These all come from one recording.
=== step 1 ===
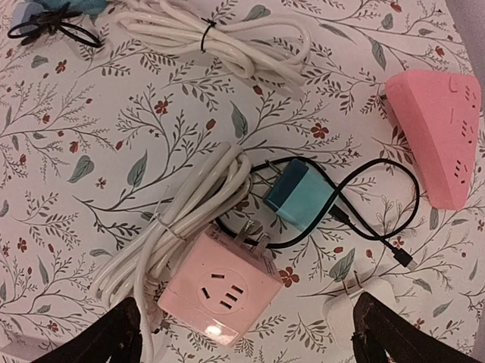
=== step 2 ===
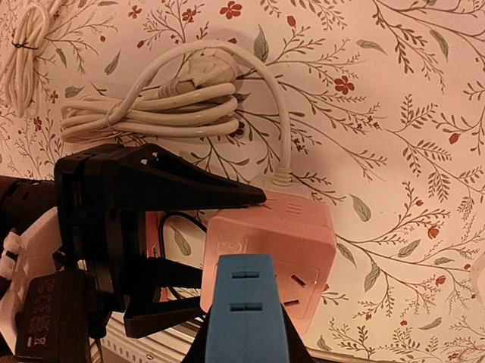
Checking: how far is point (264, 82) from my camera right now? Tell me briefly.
Point (264, 82) has a depth from the camera of 0.182 m.
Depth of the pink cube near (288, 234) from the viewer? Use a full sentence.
The depth at the pink cube near (288, 234) is 0.108 m.
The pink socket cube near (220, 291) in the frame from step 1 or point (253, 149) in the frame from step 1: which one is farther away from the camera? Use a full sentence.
Of the pink socket cube near (220, 291) in the frame from step 1 and point (253, 149) in the frame from step 1, the more remote from the camera is point (253, 149) in the frame from step 1.
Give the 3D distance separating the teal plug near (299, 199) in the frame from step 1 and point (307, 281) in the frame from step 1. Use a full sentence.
The 3D distance between the teal plug near (299, 199) in the frame from step 1 and point (307, 281) in the frame from step 1 comes to 0.078 m.
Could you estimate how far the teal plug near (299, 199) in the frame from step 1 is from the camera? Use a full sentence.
As far as I can tell, the teal plug near (299, 199) in the frame from step 1 is 0.181 m from the camera.
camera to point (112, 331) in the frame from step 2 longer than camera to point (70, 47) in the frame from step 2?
Yep.
